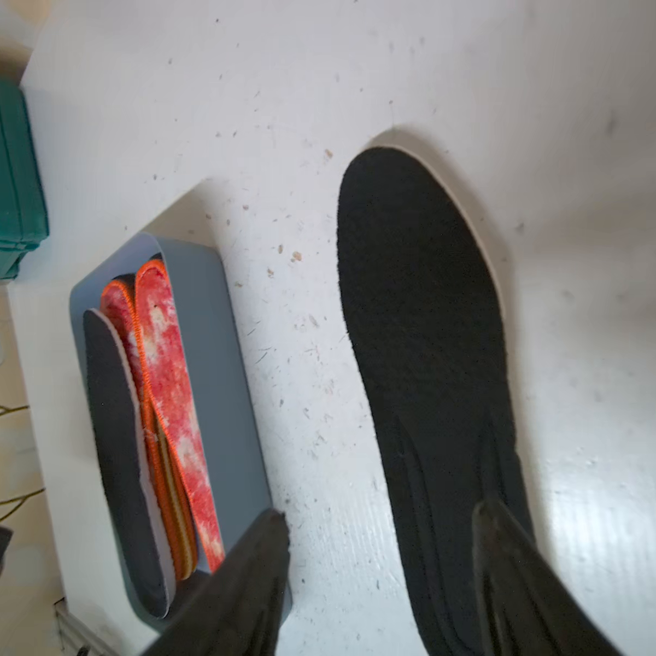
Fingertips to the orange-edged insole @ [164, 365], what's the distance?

about 8.3 inches

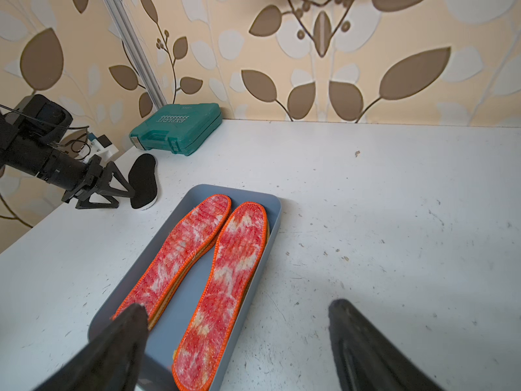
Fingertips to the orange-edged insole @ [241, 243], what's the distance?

about 9.0 inches

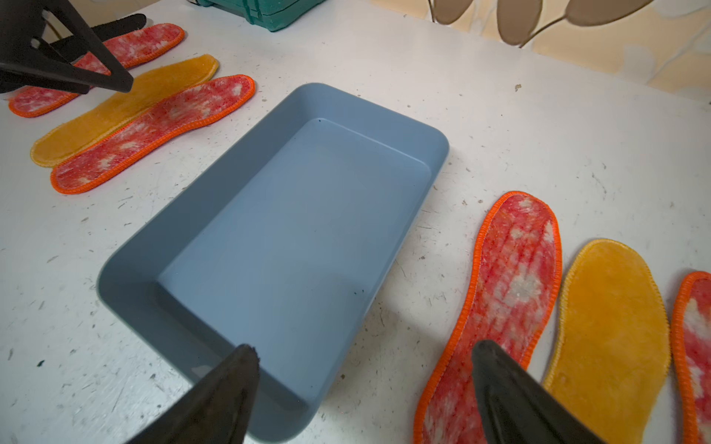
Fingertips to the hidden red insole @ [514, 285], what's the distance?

about 7.1 inches

